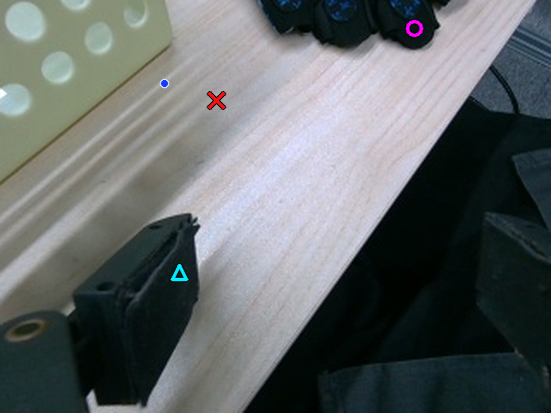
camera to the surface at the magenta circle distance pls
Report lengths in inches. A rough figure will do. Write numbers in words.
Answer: six inches
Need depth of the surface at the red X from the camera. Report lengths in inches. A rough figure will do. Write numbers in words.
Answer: five inches
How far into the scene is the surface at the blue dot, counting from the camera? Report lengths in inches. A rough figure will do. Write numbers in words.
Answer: five inches
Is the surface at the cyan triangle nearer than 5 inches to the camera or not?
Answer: yep
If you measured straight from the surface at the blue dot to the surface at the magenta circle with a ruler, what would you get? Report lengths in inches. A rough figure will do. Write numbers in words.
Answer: four inches
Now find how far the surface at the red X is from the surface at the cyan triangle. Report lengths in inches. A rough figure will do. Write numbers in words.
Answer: three inches
